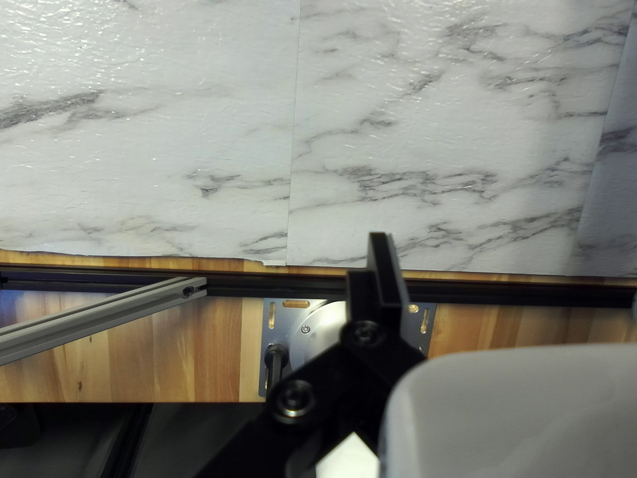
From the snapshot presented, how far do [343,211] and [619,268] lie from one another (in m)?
0.32

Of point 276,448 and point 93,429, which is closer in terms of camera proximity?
point 276,448

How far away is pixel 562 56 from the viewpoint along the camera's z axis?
439mm

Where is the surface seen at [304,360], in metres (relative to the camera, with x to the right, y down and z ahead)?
(-0.014, 0.128, 0.492)

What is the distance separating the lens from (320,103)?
43.3 centimetres

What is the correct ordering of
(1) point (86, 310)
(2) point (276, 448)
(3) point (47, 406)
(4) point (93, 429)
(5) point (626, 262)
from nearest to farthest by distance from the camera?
(2) point (276, 448)
(1) point (86, 310)
(5) point (626, 262)
(3) point (47, 406)
(4) point (93, 429)

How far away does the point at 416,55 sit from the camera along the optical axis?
42.7 cm

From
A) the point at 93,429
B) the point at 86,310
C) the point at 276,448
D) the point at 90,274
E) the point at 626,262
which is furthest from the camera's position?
the point at 93,429

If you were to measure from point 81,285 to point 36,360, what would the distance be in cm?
10.7

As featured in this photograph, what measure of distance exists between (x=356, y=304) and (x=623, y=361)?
6.1 centimetres

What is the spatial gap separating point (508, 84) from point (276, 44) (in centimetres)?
22.1

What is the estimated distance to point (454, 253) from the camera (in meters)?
0.50

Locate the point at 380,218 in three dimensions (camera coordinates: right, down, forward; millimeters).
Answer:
(63, -21, 475)

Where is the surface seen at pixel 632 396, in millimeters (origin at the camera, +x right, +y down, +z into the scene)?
(46, 23, 67)

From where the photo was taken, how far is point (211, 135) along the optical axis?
43.4cm

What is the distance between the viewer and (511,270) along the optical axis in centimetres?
50.9

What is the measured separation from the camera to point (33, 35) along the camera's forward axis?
15.59 inches

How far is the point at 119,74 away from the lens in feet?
1.35

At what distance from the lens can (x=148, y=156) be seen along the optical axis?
436 mm

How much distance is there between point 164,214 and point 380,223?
21.3 cm

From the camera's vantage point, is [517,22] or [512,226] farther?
[512,226]

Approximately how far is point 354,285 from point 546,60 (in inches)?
16.33

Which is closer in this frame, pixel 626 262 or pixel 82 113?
pixel 82 113
